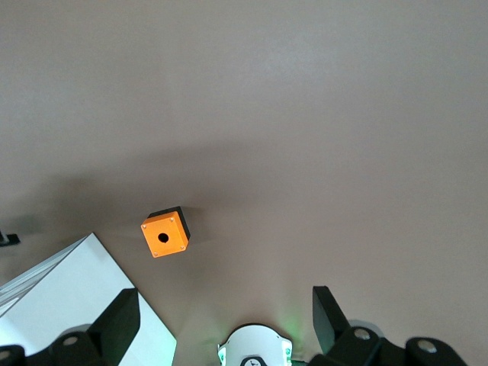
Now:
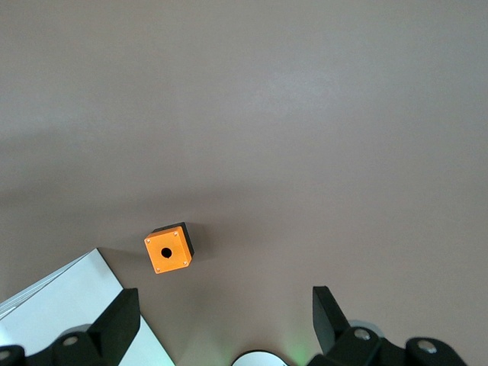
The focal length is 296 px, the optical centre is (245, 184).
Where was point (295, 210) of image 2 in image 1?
[289, 192]
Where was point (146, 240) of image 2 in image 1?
[143, 226]
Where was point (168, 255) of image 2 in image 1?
[165, 240]
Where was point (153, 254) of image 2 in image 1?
[150, 239]
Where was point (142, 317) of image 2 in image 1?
[142, 298]
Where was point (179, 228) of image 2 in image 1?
[175, 213]
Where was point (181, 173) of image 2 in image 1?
[174, 157]
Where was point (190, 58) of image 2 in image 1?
[179, 36]
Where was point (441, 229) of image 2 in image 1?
[431, 209]
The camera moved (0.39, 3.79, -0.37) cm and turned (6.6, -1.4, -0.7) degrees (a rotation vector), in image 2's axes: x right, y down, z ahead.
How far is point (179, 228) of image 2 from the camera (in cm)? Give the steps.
Match in image 1: (175, 213)
Lens distortion: small
Without the rotation = (175, 213) rotated by (-6.6, 1.4, 0.7) degrees = (181, 247)
Parallax in y = 247 - 228 = 19 px
Pixels from centre = 247 - 184 = 63 px
Depth = (focal length · move down - pixels from centre · move ahead) / parallax = (296 · 3.79 - 63 · (-0.37)) / 19 = (1121.84 - (-23.31)) / 19 = 1145.15 / 19 = 60.3 cm
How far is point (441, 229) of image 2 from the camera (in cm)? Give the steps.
Match in image 1: (431, 209)
Lens distortion: small
Without the rotation = (431, 209) rotated by (-6.6, 1.4, 0.7) degrees = (444, 247)
Parallax in y = 247 - 229 = 18 px
Pixels from centre = 247 - 184 = 63 px
Depth = (focal length · move down - pixels from centre · move ahead) / parallax = (296 · 3.79 - 63 · (-0.37)) / 18 = (1121.84 - (-23.31)) / 18 = 1145.15 / 18 = 63.6 cm
